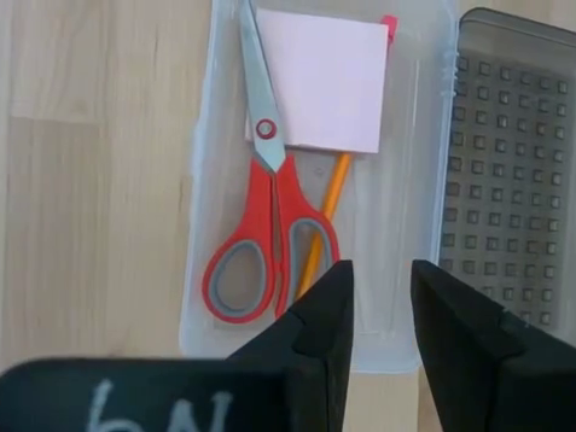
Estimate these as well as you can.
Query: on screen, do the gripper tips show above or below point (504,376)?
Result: above
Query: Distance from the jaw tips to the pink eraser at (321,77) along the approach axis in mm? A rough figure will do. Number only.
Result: 143
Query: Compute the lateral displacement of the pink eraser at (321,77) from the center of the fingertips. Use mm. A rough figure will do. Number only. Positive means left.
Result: +20
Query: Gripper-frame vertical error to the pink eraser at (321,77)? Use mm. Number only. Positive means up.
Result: +51
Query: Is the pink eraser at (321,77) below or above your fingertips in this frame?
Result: above
